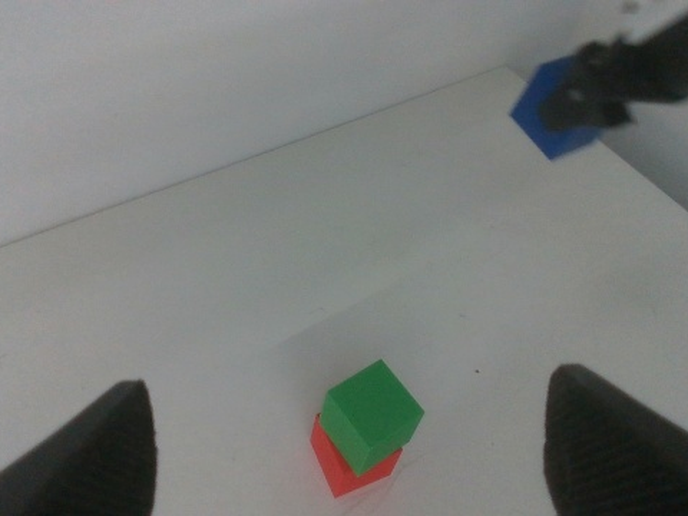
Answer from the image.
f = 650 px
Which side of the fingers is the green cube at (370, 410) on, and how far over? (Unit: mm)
20 mm to the right
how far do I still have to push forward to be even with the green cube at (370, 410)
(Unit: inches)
11 in
